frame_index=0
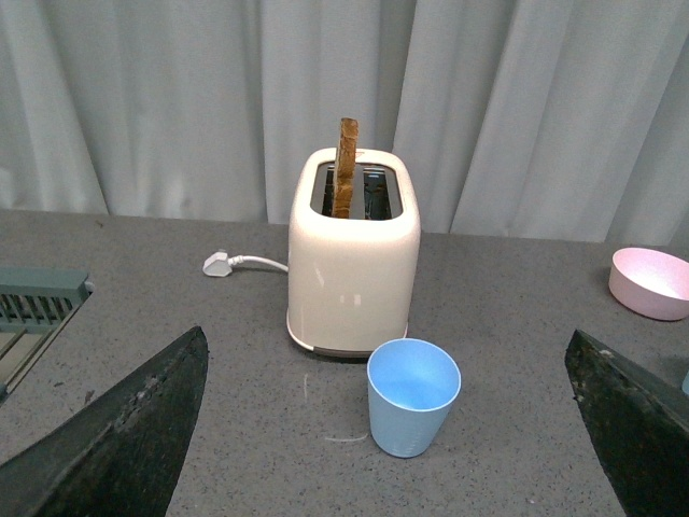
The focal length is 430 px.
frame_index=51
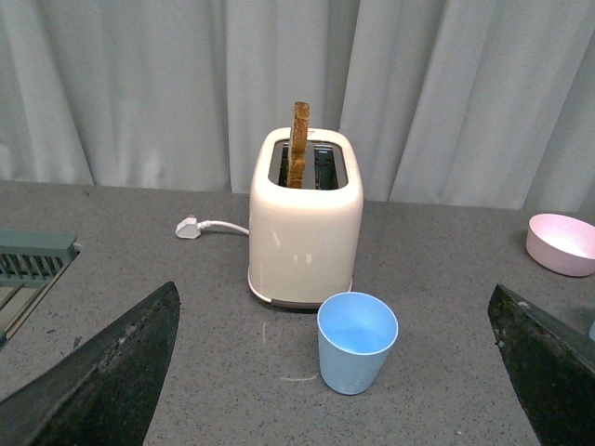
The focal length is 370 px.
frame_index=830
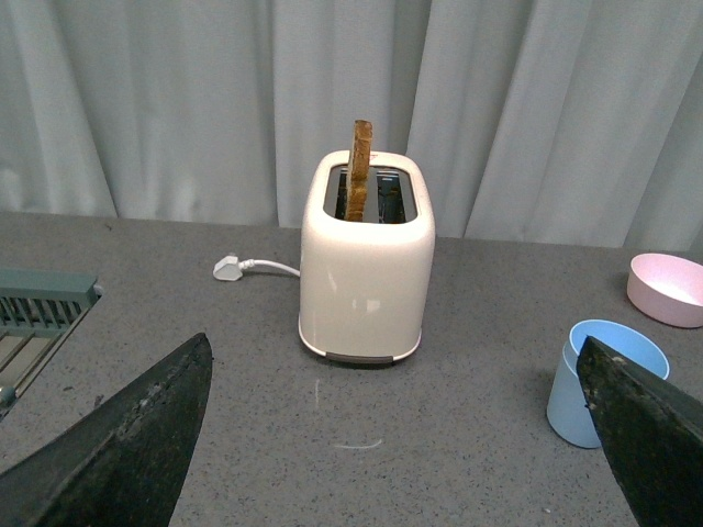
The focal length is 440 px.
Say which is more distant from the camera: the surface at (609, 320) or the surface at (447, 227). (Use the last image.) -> That's the surface at (447, 227).
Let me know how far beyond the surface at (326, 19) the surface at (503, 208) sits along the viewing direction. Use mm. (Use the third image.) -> The surface at (503, 208) is 131 millimetres farther back.
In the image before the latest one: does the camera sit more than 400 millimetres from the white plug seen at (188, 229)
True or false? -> True.
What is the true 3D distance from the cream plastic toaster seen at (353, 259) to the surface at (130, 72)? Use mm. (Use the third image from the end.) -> ~454 millimetres
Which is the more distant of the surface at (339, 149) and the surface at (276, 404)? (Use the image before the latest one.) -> the surface at (339, 149)
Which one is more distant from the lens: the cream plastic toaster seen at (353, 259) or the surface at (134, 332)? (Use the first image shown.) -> The surface at (134, 332), I'd say.
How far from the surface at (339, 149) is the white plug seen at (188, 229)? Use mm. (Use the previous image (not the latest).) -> About 264 millimetres apart.
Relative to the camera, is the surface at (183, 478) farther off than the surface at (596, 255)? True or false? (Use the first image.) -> False.
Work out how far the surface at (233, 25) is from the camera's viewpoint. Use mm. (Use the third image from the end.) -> About 558 millimetres.
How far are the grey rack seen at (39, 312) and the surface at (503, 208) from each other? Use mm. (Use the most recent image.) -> Around 667 millimetres, point to point.
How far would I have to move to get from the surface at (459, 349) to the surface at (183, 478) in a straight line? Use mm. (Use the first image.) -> Looks like 311 millimetres.
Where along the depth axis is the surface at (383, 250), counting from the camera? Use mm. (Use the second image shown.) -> Somewhere near 591 millimetres.
